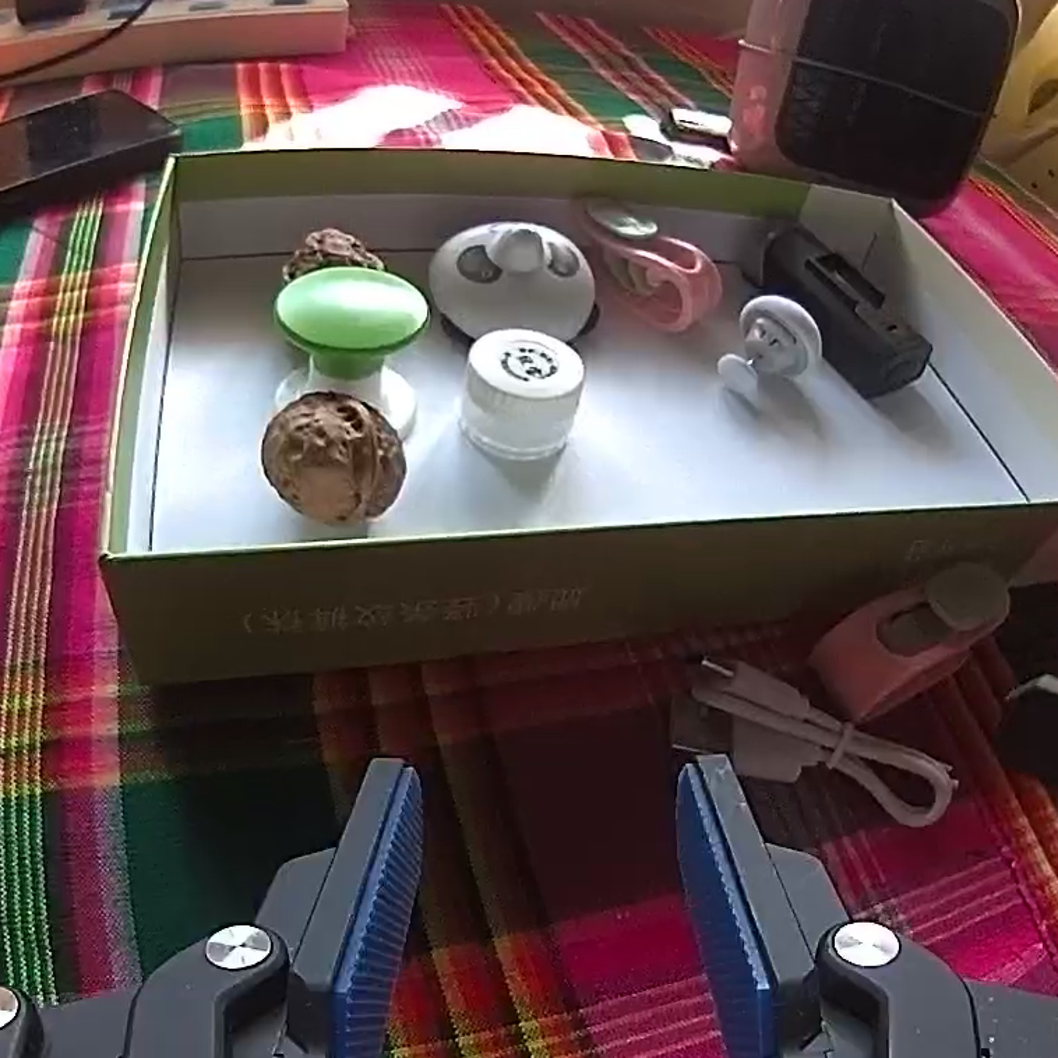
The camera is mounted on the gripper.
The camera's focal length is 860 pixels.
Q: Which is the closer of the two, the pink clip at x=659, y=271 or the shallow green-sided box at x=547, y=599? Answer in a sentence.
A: Weighing the pink clip at x=659, y=271 against the shallow green-sided box at x=547, y=599 for camera distance, the nearer is the shallow green-sided box.
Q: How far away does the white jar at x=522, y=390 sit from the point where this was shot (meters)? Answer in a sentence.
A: The estimated depth of the white jar at x=522, y=390 from the camera is 0.185 m.
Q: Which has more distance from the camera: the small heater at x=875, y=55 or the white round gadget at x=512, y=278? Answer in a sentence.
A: Of the white round gadget at x=512, y=278 and the small heater at x=875, y=55, the more remote from the camera is the small heater.
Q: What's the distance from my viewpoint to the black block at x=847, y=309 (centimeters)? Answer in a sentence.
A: Seen from the camera, the black block at x=847, y=309 lies at a depth of 24.2 cm.
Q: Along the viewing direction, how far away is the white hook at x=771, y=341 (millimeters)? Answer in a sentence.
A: In camera coordinates, the white hook at x=771, y=341 has a depth of 225 mm.
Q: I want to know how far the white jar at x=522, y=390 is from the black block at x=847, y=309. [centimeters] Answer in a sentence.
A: Measured point to point, the white jar at x=522, y=390 and the black block at x=847, y=309 are 11.9 cm apart.
